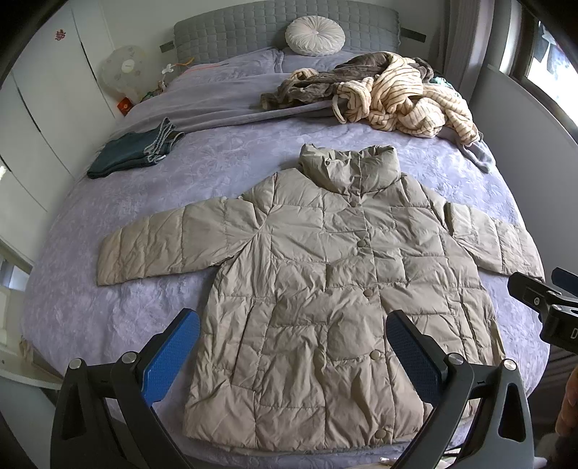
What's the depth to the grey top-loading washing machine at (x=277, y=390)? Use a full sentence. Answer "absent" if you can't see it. absent
whether the surface at (x=324, y=320) is farther from the viewer than the surface at (x=353, y=277)
Answer yes or no. No.
Roughly how far is the surface at (x=418, y=202) from the surface at (x=446, y=280) in the actual scene? Use a full sentence. The real-world distance between the surface at (x=418, y=202) and the surface at (x=446, y=280) is approximately 17.5 cm.
Let me check the distance from the beige quilted puffer jacket at (x=326, y=281) to the surface at (x=274, y=322). Use a full sentence. Answer "absent" if you can't see it. Measured point to point, the beige quilted puffer jacket at (x=326, y=281) and the surface at (x=274, y=322) are 10.1 cm apart.
